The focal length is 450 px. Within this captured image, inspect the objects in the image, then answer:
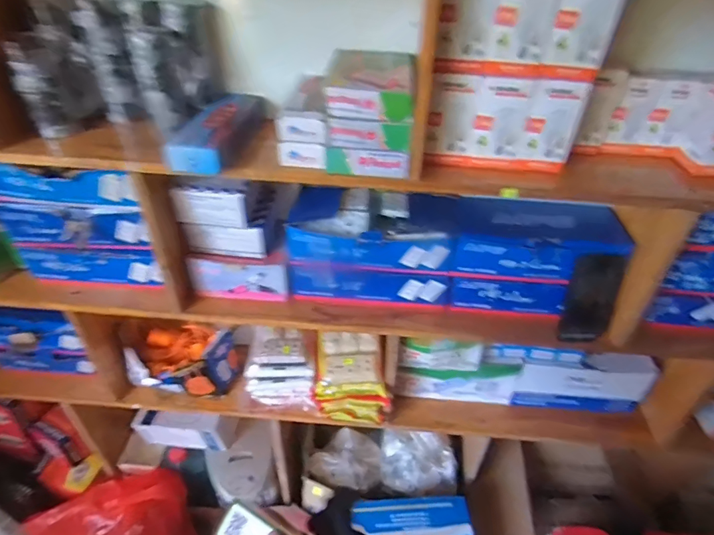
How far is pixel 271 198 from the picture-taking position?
0.84 metres

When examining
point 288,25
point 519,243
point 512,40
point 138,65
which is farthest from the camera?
point 288,25

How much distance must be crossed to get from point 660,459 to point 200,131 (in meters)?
1.20

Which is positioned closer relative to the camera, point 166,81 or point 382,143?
point 382,143

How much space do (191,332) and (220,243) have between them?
35.7 centimetres

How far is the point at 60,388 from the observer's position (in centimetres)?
107.5

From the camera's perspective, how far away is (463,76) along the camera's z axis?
0.60 metres

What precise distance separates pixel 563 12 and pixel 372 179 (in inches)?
12.31

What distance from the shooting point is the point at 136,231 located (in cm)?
80.0

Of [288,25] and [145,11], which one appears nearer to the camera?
[145,11]

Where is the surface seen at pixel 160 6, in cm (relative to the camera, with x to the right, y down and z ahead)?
(-28.8, -38.3, 68.6)

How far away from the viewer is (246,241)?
0.80 meters

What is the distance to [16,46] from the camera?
653 millimetres

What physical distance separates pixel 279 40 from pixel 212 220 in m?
0.63

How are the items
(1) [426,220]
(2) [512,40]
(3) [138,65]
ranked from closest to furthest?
(2) [512,40], (3) [138,65], (1) [426,220]

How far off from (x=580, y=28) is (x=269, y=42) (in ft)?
2.75

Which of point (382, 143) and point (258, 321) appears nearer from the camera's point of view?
point (382, 143)

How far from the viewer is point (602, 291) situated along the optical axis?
30.26 inches

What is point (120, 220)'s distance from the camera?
2.581 feet

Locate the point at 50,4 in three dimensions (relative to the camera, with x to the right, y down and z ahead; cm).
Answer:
(-44.2, -38.0, 67.9)

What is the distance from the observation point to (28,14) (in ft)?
2.26

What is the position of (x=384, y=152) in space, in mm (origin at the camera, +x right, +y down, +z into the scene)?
(37, -156, 623)

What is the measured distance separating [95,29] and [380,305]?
2.042 feet
